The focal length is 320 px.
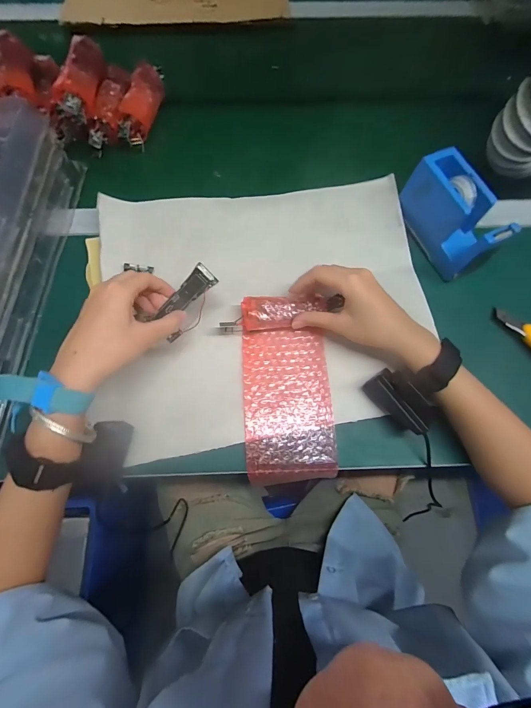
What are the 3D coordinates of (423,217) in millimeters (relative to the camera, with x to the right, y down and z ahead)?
(195, -168, 393)

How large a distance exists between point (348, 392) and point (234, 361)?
132 millimetres

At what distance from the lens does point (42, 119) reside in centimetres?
37.9

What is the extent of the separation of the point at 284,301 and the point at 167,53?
0.581m

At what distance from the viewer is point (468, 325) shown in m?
0.422

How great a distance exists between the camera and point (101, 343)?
0.856 ft

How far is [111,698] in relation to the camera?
217mm

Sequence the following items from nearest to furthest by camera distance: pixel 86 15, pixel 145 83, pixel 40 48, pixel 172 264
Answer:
pixel 172 264 < pixel 145 83 < pixel 86 15 < pixel 40 48

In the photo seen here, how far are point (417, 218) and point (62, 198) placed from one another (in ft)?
1.502

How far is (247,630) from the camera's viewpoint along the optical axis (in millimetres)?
293

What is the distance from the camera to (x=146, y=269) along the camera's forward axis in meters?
0.391

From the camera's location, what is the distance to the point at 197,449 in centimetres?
33.5

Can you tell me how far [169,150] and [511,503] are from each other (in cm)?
65.5

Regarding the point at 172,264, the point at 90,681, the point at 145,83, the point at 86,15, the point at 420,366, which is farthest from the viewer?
the point at 86,15

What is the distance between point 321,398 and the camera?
13.61 inches

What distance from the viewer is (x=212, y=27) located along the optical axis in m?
0.576

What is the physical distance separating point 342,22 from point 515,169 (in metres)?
0.464

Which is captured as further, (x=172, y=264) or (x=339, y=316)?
(x=172, y=264)

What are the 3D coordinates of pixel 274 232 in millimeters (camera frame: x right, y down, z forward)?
(12, -160, 419)

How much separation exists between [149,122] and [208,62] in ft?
0.911

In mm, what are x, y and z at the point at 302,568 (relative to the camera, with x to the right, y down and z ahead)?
(51, 296, 442)

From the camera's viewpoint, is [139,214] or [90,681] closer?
[90,681]

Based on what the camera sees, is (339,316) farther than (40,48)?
No
